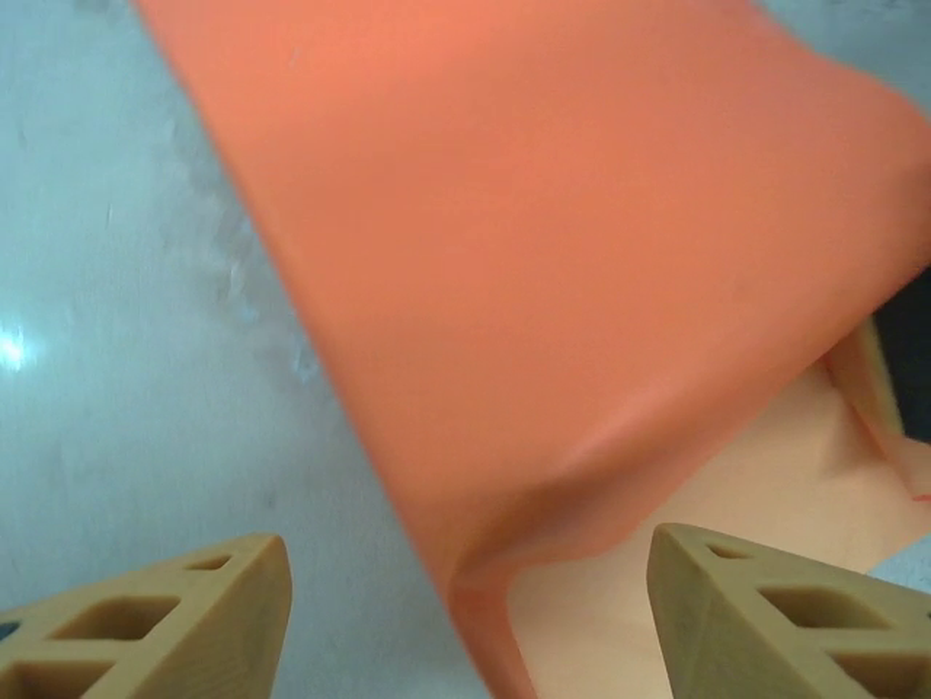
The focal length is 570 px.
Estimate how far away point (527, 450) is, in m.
0.114
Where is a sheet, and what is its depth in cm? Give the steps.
Pixel: (582, 262)
Edge pixels: (320, 357), (867, 76)
Size in pixels = √((867 - 320)² + (357 - 76)²) = 615 px
Actual size ≈ 14.8 cm
Distance = focal length · actual size / size in pixels = 570 · 14.8 / 615 = 13.7 cm
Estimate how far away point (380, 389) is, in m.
0.122
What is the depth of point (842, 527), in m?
0.170
